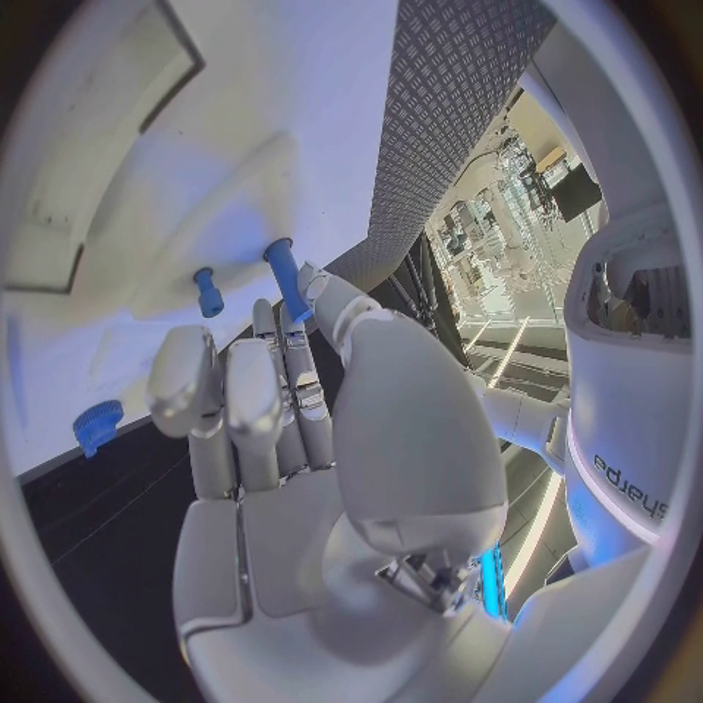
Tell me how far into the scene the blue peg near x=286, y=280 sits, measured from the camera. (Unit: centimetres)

11.9 cm

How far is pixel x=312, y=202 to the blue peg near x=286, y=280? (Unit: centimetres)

4.3 cm

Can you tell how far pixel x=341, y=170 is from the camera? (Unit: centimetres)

10.0 cm

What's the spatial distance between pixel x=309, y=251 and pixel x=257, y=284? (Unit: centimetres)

5.1 cm

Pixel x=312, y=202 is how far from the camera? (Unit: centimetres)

11.0 cm

